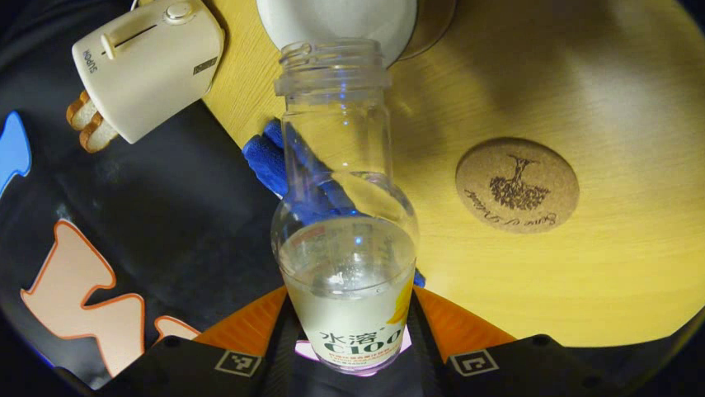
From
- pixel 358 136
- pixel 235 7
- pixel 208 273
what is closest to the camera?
pixel 358 136

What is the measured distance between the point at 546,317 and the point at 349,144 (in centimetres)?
40.0

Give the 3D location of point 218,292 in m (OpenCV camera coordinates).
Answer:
(-0.231, 0.190, 0.392)

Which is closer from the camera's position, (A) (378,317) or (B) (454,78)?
(A) (378,317)

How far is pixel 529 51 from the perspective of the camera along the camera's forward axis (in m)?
0.09

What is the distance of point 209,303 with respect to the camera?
1.236 feet

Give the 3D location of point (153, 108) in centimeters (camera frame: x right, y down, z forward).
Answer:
(-24.9, -12.1, 24.1)

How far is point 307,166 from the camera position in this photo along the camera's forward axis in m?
0.09

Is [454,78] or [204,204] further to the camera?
[204,204]

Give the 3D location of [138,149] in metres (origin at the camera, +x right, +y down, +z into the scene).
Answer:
(-0.360, -0.084, 0.326)

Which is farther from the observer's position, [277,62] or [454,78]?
[277,62]

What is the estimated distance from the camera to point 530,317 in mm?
294

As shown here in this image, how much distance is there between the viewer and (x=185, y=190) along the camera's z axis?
1.266 feet

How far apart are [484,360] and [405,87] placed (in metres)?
0.17

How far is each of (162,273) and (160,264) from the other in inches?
0.69

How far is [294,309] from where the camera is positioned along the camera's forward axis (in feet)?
0.38

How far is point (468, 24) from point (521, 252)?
22.2 centimetres

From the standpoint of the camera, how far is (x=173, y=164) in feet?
1.22

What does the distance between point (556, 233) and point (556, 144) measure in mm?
96

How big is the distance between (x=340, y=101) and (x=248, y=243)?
428mm

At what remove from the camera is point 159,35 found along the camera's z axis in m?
0.15

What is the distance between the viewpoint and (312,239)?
0.09 meters

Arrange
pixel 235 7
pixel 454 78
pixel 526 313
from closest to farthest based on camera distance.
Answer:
pixel 454 78 → pixel 235 7 → pixel 526 313
